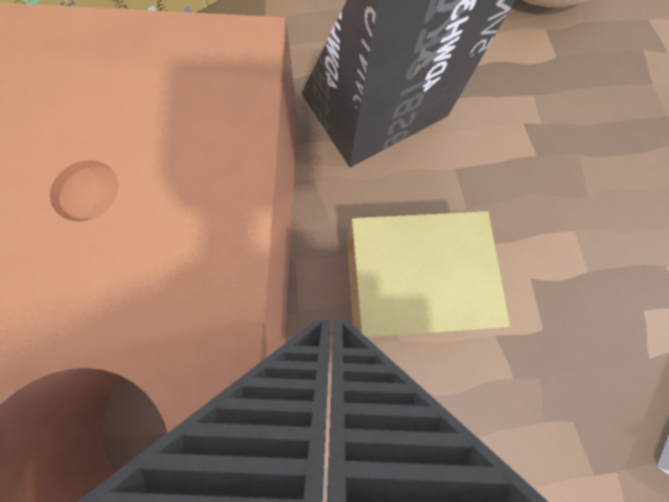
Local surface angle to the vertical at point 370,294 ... 90 deg
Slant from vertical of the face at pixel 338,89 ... 0 deg
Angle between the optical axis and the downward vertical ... 14 deg
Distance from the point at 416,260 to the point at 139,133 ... 10.4 cm
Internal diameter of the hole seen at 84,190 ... 2.0 cm
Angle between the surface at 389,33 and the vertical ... 0 deg
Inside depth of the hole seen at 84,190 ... 0.4 cm
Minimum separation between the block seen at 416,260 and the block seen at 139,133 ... 2.7 cm
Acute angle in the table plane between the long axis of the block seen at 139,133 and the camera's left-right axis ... 89 deg
